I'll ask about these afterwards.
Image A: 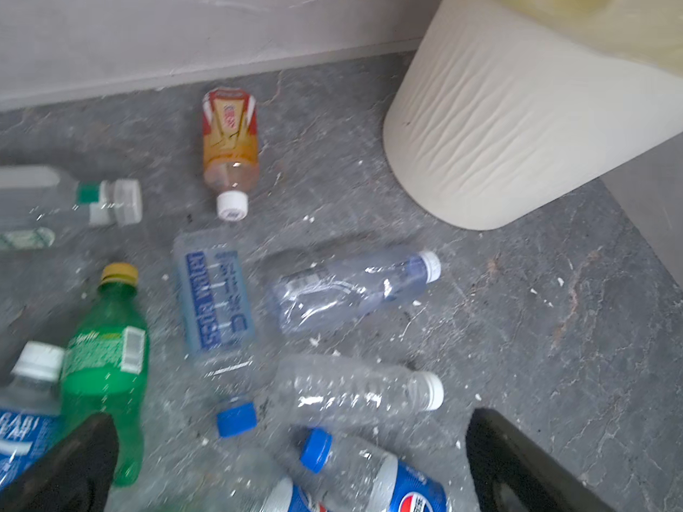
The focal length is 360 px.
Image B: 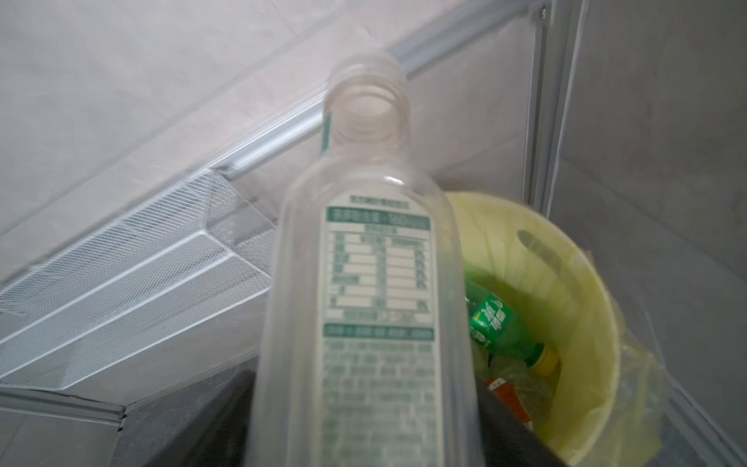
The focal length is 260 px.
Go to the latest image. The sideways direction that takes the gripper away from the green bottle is left.
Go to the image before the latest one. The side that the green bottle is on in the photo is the left.
